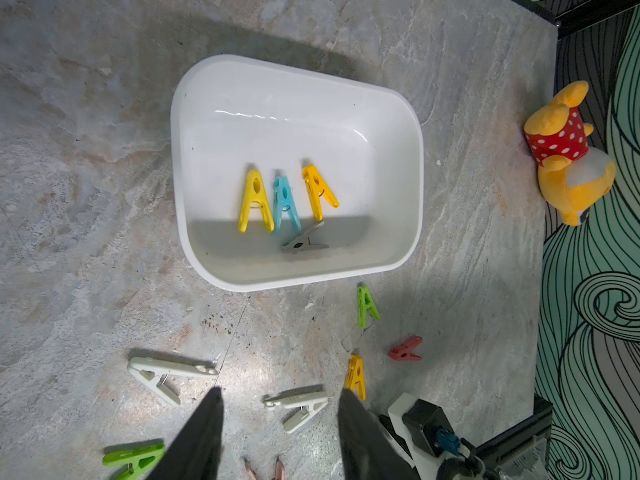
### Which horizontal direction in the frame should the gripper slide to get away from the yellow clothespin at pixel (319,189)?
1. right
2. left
2

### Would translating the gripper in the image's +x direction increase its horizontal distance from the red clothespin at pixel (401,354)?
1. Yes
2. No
2

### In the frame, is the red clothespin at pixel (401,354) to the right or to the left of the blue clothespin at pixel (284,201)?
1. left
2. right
2

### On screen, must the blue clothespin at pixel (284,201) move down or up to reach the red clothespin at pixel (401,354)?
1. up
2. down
2

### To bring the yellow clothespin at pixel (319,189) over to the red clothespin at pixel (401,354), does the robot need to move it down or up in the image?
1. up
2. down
2

